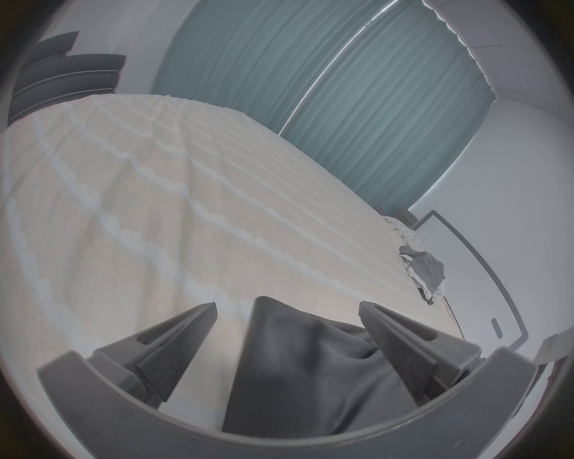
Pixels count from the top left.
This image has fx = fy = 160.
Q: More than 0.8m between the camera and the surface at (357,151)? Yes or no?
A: Yes
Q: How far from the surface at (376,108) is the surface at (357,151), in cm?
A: 46.4
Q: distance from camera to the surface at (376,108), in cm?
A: 107.7
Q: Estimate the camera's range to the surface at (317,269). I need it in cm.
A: 20.5
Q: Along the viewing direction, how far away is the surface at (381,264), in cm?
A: 39.2
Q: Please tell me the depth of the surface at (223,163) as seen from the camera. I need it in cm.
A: 25.2
